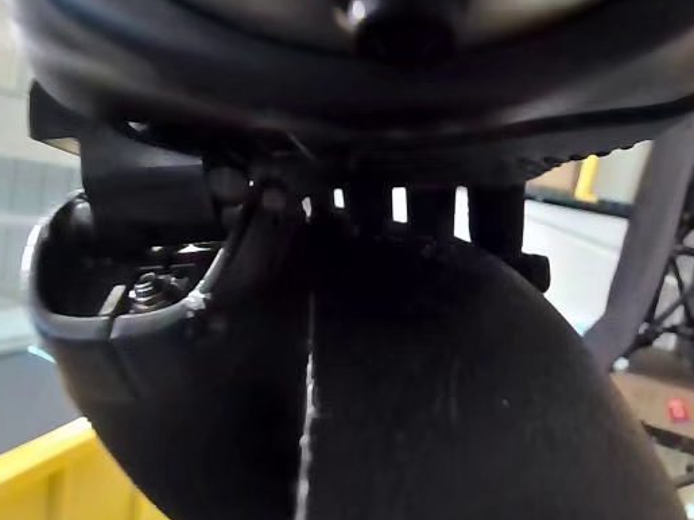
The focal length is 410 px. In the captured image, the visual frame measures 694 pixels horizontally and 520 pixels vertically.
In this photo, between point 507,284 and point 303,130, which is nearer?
point 303,130

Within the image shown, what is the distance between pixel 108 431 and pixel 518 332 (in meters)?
0.071

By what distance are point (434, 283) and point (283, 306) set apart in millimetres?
30

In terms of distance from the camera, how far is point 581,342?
7.7 centimetres

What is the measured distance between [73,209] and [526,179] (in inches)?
3.32

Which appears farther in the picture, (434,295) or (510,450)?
(434,295)

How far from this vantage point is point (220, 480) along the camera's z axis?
2.73 inches

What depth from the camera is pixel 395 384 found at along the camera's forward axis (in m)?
0.060

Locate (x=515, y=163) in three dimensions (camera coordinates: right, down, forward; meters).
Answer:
(0.030, -0.017, 0.070)

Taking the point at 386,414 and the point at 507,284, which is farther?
the point at 507,284

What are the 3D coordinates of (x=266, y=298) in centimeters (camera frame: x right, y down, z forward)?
(-1.3, 0.6, 6.8)

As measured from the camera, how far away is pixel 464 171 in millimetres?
72

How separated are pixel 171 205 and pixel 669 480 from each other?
9.1cm

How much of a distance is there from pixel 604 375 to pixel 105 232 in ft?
0.303

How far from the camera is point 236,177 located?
6.9 cm

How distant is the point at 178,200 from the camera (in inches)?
2.56

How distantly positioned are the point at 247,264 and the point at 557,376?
0.054 meters

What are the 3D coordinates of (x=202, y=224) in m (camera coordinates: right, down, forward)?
(-0.024, -0.006, 0.068)

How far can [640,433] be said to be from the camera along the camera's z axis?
67 mm

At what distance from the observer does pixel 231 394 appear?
6.5 cm

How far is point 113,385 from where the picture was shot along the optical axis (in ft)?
0.201
